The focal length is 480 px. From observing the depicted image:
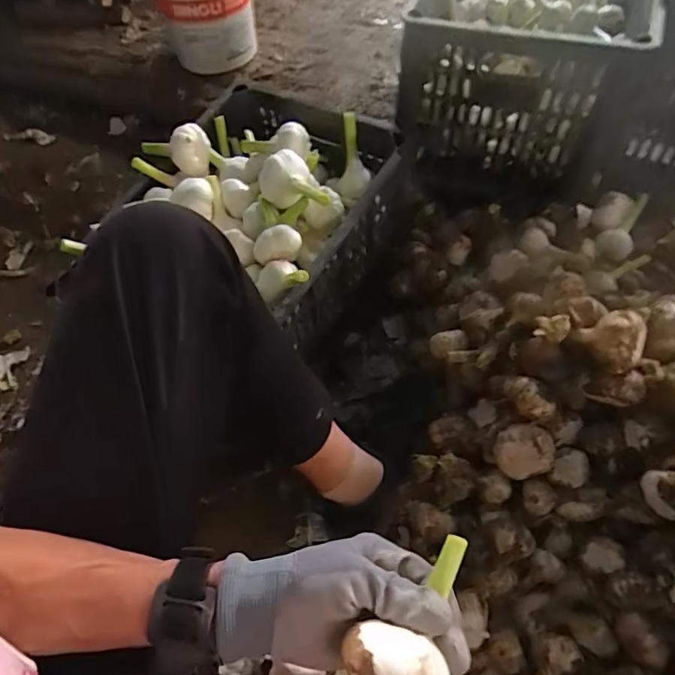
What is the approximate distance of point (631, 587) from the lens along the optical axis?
491mm

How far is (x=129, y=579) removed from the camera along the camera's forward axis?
266mm

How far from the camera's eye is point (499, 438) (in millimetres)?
557

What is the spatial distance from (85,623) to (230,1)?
1.034 meters

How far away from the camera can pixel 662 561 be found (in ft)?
1.643

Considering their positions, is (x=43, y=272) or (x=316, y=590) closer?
(x=316, y=590)

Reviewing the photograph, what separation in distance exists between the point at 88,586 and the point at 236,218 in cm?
49.0

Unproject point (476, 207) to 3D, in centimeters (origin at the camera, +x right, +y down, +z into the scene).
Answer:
(22.6, -20.6, 83.2)

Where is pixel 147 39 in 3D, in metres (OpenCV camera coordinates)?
(-0.417, -0.638, 1.117)

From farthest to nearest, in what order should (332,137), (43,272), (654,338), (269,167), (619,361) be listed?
1. (43,272)
2. (332,137)
3. (269,167)
4. (654,338)
5. (619,361)

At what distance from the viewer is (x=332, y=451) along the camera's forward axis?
51.1cm

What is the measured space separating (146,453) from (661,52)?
898 millimetres

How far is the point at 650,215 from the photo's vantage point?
0.825 metres

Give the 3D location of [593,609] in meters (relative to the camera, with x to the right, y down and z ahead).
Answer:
(0.285, 0.306, 0.520)

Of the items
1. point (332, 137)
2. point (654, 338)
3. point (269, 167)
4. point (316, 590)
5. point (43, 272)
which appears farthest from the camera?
point (43, 272)

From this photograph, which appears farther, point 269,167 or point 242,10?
point 242,10

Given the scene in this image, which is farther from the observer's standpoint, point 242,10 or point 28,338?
point 242,10

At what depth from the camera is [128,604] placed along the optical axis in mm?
259

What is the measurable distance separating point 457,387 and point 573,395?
147 mm

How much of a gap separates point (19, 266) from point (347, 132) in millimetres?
652

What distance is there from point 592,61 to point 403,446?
534mm

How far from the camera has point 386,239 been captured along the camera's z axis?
786 mm

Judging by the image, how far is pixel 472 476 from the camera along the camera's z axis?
58.3 centimetres
